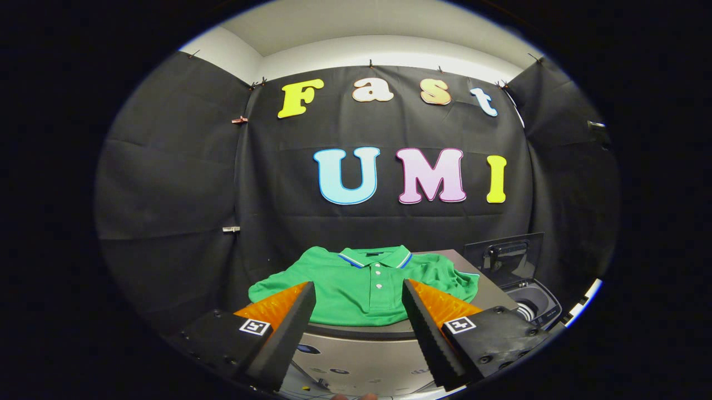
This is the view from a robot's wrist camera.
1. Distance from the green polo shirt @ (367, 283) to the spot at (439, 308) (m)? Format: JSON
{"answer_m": 0.21}
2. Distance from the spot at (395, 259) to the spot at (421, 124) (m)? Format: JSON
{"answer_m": 0.83}
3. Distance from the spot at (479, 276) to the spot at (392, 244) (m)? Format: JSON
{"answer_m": 0.63}
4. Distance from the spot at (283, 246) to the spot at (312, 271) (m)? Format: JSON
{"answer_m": 0.71}
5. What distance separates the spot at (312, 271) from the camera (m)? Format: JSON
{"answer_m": 0.31}
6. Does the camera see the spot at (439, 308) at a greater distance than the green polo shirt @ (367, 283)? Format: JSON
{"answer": false}
